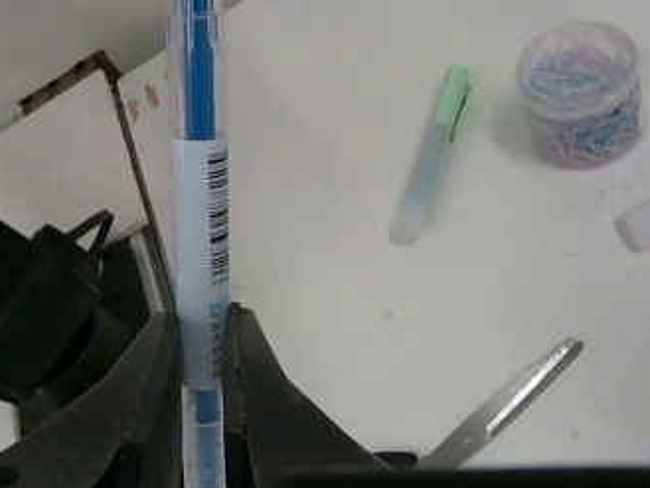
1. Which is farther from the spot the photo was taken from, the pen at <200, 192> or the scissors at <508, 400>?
scissors
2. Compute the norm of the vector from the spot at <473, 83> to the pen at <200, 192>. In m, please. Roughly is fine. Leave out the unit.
0.40
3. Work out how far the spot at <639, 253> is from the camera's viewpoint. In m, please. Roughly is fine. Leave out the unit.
0.40
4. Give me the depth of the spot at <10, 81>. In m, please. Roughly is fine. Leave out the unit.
0.66
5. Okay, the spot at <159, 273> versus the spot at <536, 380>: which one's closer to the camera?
spot at <536, 380>
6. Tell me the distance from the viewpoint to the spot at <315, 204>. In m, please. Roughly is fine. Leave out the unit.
0.50
